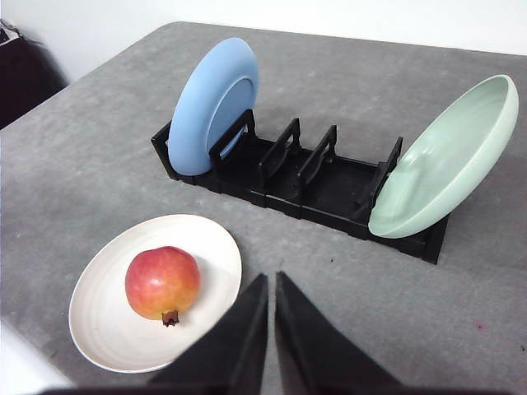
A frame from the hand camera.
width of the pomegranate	79 mm.
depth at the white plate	422 mm.
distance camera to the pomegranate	382 mm.
